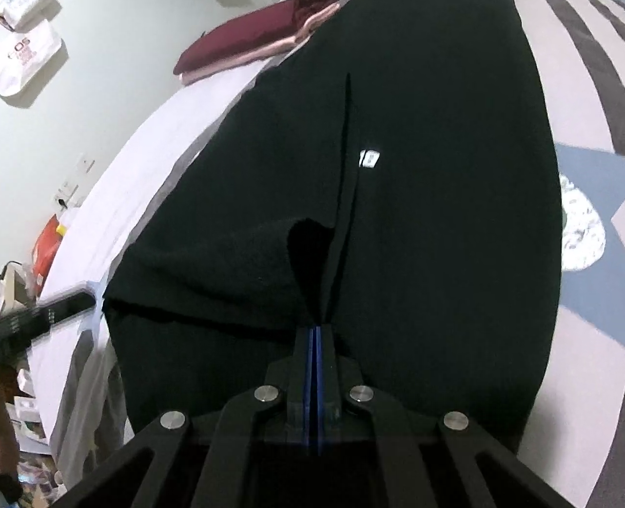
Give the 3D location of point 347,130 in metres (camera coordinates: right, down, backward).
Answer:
(0.021, -0.074, -0.170)

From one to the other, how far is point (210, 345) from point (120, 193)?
32.4cm

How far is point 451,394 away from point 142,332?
154 mm

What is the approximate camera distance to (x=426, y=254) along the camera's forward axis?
0.381 ft

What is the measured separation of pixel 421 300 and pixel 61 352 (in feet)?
1.182

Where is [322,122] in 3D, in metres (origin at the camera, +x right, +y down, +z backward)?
(0.006, -0.083, -0.178)

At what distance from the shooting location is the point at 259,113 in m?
0.207

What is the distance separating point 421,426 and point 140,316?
154mm

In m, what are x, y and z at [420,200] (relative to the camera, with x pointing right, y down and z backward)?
(0.049, -0.024, -0.129)

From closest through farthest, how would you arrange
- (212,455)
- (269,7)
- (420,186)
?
(212,455)
(420,186)
(269,7)

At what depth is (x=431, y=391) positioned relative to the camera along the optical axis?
0.092 metres

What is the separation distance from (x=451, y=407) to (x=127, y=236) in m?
0.306

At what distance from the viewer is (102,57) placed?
1.104m

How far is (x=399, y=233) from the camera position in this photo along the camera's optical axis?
0.411ft

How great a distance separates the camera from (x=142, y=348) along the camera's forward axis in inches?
5.50

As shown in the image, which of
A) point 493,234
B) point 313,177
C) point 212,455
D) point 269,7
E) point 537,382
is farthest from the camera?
point 269,7

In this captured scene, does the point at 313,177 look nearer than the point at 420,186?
No

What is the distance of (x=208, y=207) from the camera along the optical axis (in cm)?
17.6

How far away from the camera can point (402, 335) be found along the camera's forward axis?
105mm

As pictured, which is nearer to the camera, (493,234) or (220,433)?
(220,433)

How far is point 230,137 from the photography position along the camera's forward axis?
0.205 m

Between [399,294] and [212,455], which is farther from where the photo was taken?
[399,294]

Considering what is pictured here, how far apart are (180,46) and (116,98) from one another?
0.561 metres
